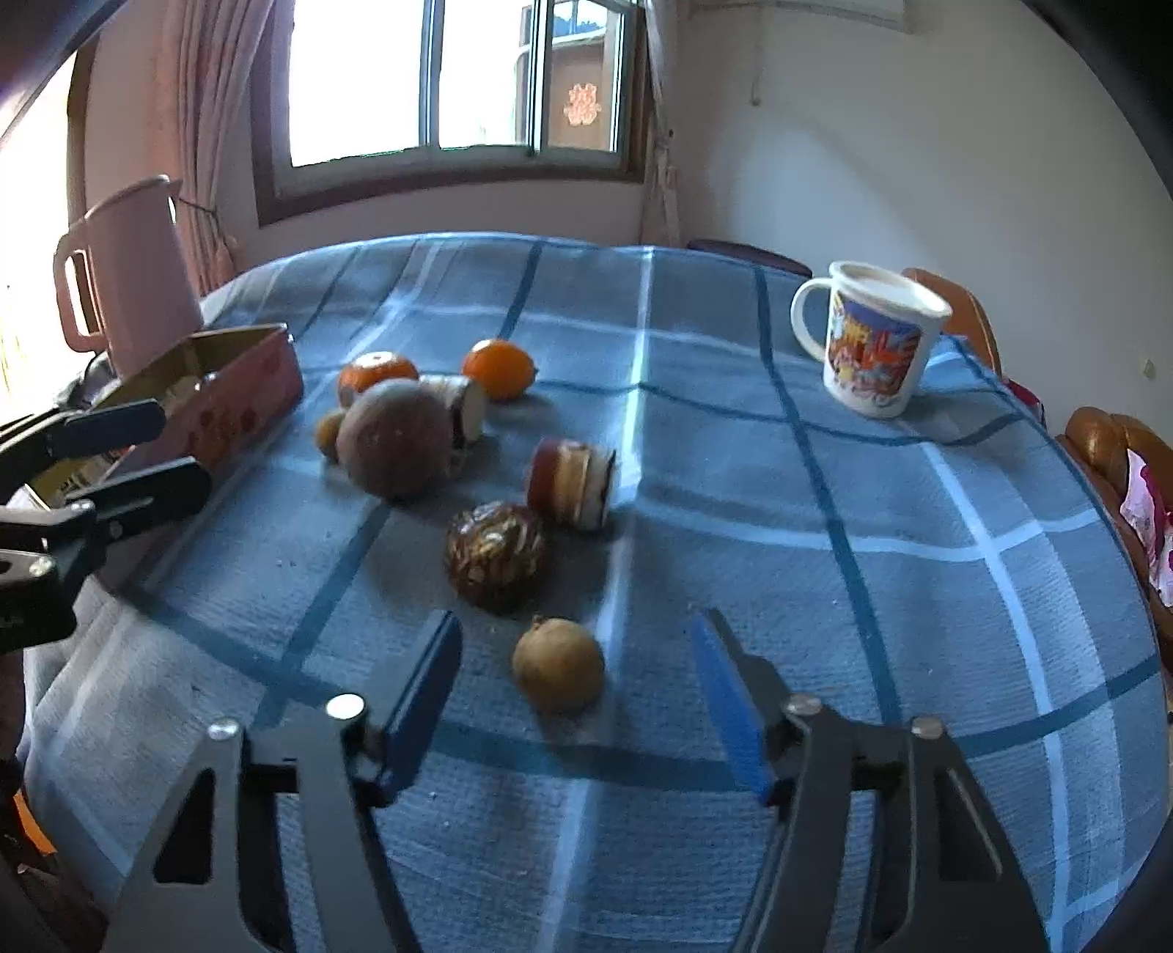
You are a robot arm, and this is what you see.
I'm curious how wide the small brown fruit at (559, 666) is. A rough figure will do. It's about 1 in across.
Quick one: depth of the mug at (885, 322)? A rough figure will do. Approximately 9 in.
